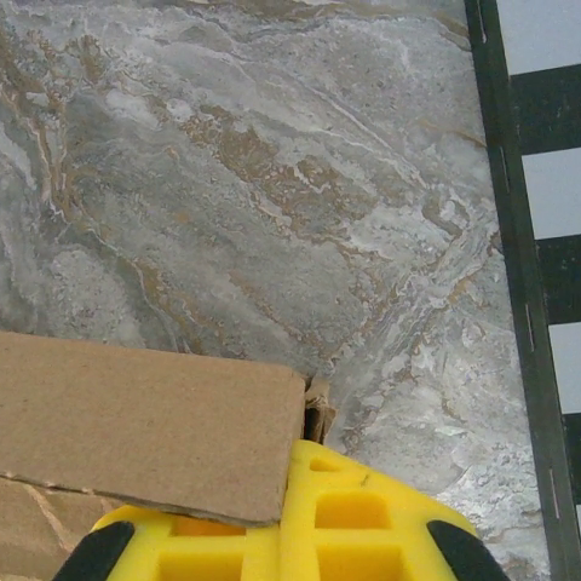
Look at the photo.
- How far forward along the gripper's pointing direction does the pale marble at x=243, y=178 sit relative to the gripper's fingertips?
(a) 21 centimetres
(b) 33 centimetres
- a
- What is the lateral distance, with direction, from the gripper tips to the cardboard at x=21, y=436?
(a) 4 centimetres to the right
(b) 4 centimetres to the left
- b
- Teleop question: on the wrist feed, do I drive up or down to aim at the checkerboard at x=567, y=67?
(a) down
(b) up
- b
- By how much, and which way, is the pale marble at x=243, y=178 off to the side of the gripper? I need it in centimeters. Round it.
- 2 centimetres to the left.
